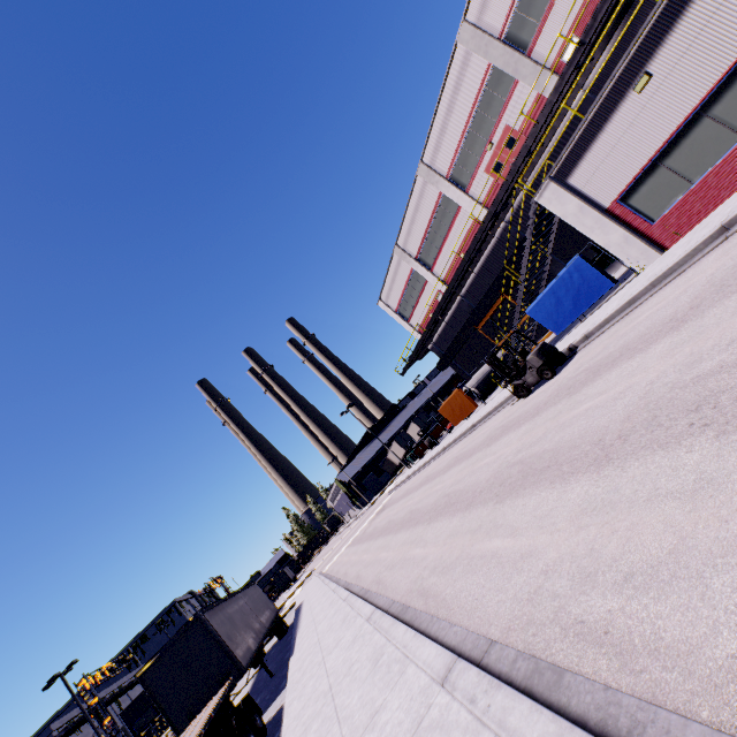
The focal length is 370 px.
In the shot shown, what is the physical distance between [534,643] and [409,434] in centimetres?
5970

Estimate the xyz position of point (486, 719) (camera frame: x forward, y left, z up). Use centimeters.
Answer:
(304, -97, -289)

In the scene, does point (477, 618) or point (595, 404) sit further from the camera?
point (595, 404)

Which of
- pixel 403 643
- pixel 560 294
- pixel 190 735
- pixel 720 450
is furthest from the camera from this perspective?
pixel 560 294

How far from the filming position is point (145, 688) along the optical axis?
13.0 meters

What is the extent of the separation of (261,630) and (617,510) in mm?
21135

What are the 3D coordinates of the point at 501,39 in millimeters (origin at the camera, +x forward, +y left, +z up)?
(19266, -6954, 17189)

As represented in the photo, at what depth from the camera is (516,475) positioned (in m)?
8.47

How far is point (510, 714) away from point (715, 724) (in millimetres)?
1365

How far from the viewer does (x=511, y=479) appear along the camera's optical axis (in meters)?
8.49

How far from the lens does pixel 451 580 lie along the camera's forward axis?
22.4 feet

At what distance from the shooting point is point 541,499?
6.27 meters

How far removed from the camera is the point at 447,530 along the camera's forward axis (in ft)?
32.1

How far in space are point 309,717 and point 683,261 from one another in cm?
1378

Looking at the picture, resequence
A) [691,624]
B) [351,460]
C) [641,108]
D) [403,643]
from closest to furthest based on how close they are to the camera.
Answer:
1. [691,624]
2. [403,643]
3. [641,108]
4. [351,460]

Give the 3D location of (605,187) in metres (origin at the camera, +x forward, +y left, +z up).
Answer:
(13.19, -8.47, 6.49)

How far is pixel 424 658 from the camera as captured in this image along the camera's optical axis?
473 centimetres

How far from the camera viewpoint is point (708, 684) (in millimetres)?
2213

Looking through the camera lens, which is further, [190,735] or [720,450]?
[190,735]

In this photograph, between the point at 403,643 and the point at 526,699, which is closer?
the point at 526,699

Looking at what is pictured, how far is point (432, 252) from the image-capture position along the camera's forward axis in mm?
31656

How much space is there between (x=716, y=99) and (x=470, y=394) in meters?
23.0

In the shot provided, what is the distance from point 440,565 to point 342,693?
2.95m
